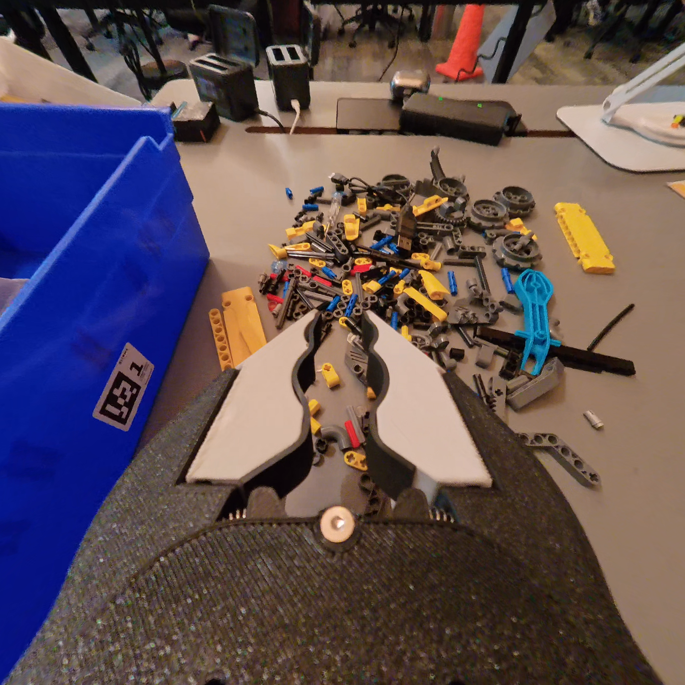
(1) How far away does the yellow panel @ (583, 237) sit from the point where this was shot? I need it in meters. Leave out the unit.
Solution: 0.257
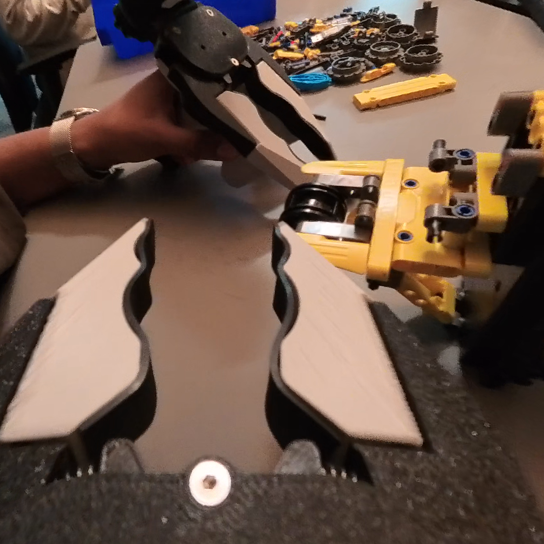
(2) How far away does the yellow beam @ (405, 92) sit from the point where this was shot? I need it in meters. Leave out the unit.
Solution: 0.352
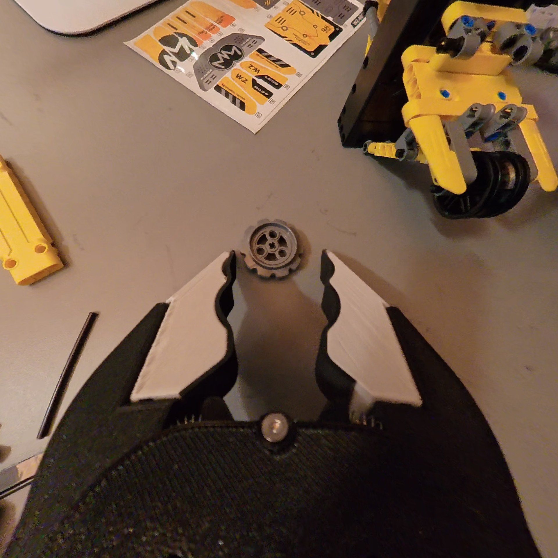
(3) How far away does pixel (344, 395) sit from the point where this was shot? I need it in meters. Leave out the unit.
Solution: 0.068
